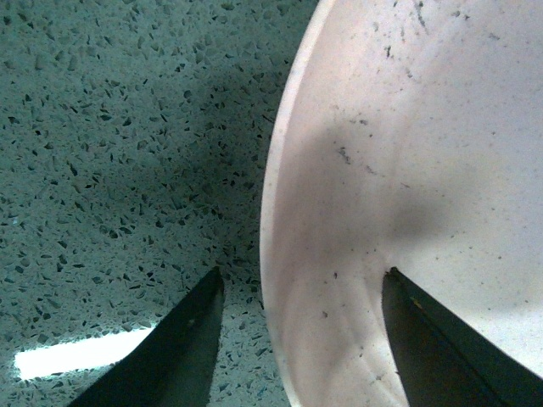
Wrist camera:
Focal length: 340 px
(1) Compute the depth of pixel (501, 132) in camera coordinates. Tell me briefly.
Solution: Depth: 99 mm.
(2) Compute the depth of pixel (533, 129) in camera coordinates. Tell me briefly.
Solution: Depth: 100 mm.
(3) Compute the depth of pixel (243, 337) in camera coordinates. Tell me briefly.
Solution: Depth: 107 mm.
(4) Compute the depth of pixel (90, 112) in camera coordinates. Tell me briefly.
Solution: Depth: 93 mm.
